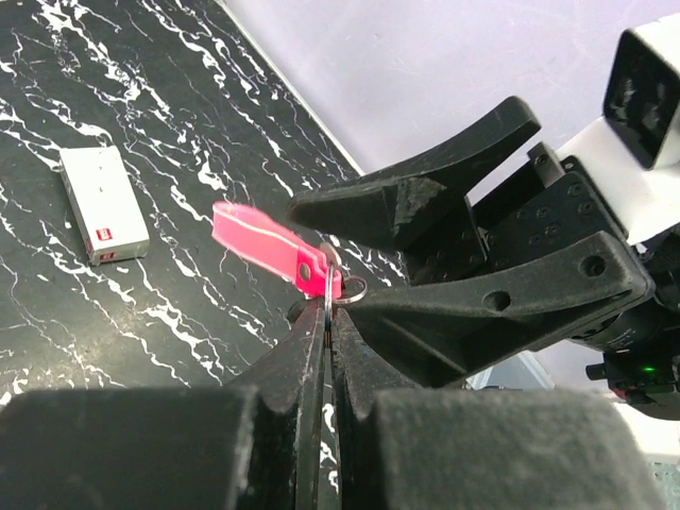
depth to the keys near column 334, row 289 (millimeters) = 161
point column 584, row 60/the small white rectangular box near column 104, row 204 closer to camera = small white rectangular box near column 104, row 204
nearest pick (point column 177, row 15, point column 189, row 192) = point column 189, row 192
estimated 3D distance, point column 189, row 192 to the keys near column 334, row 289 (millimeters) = 396
